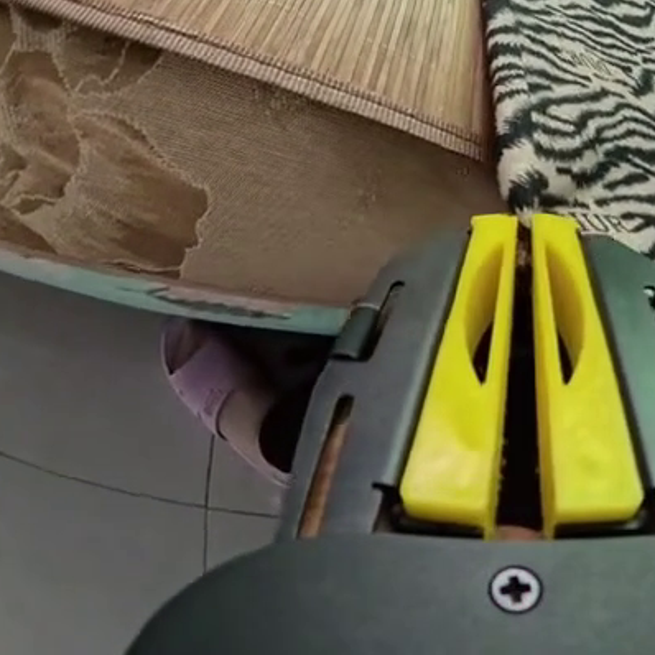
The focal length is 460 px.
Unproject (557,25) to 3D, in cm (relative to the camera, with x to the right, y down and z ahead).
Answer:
(16.8, -24.2, 28.7)

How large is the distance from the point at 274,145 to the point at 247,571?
19.6 centimetres

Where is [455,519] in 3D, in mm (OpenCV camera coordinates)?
(17, 29, 66)

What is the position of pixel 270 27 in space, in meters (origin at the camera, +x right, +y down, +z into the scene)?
(-0.042, -0.153, 0.221)

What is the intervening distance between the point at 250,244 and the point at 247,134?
0.055 meters

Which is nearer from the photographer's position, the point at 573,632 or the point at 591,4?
the point at 573,632

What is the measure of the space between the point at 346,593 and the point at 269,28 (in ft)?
0.822

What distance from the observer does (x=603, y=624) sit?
0.044m

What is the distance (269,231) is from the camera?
239mm

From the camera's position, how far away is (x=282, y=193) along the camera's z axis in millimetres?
229

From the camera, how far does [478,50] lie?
0.844ft

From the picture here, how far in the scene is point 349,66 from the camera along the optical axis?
8.99 inches

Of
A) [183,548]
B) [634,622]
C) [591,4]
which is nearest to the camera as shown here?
[634,622]

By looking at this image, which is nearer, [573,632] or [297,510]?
[573,632]

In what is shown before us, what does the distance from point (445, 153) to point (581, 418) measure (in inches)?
7.85

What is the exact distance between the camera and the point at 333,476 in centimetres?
7.6

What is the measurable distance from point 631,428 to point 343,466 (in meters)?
0.047

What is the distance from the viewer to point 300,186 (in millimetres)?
229

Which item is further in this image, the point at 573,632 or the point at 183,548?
the point at 183,548

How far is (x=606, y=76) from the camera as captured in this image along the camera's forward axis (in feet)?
0.957

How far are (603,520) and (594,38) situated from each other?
1.353 ft

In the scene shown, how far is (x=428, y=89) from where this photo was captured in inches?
9.39

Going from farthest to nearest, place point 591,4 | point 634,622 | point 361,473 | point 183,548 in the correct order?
point 183,548 → point 591,4 → point 361,473 → point 634,622
